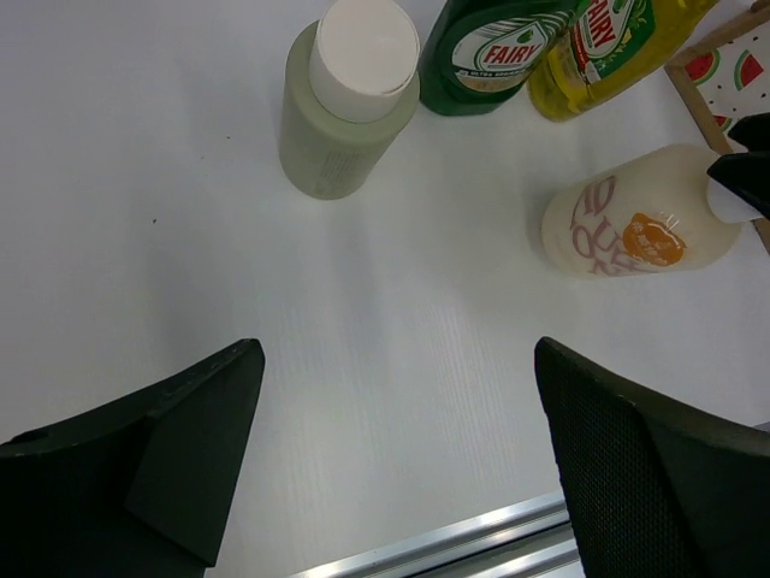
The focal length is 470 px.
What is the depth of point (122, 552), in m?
0.080
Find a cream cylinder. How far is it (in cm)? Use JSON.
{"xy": [350, 98], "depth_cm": 21.1}
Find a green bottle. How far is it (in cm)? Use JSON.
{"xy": [499, 54], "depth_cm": 30.2}
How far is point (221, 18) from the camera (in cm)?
34.1
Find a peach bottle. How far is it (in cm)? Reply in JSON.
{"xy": [638, 230], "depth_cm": 27.2}
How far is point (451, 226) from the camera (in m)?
0.376
